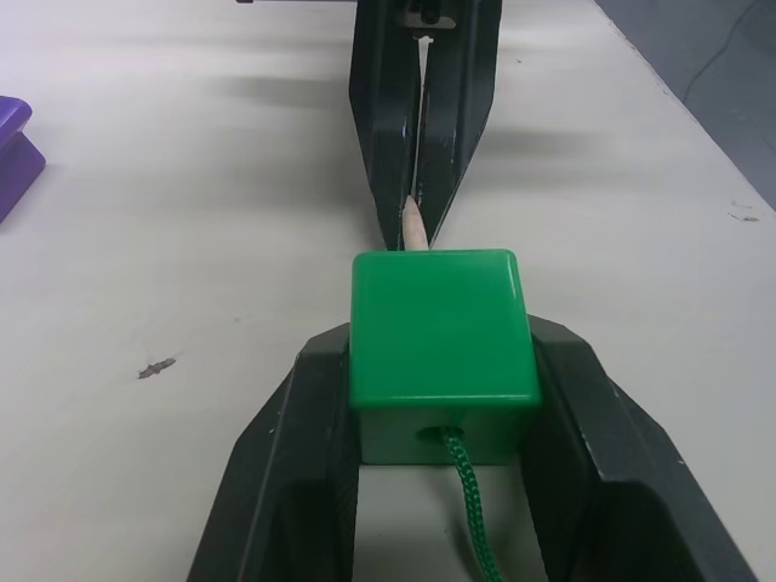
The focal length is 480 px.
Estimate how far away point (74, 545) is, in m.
0.078
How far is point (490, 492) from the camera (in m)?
0.084
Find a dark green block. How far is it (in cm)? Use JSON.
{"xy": [443, 346], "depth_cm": 7.3}
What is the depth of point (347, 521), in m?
0.067
